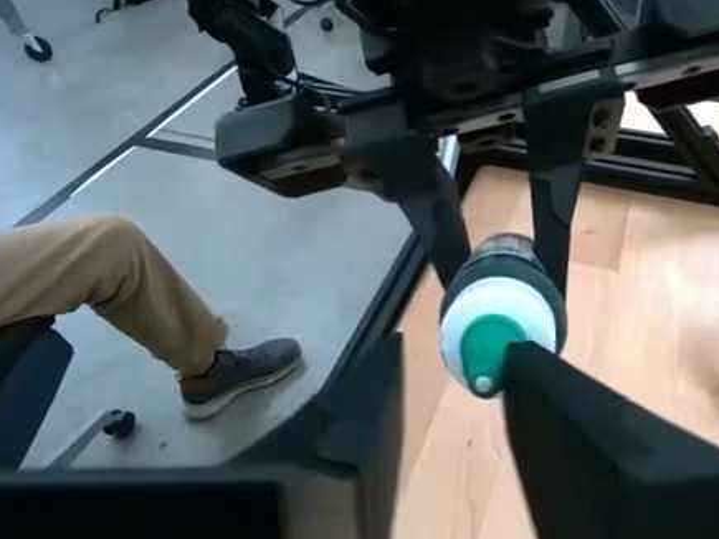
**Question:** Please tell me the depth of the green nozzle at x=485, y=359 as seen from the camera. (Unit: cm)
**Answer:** Roughly 9.9 cm

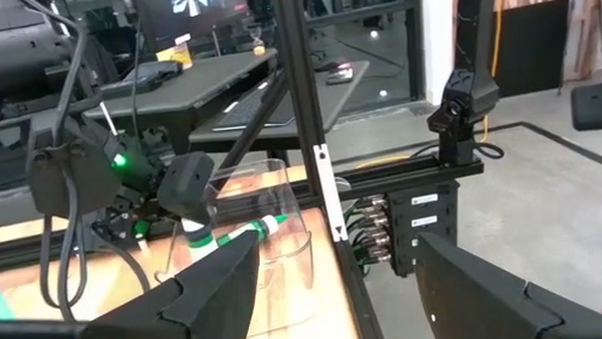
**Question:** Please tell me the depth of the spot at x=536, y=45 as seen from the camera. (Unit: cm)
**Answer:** Roughly 329.4 cm

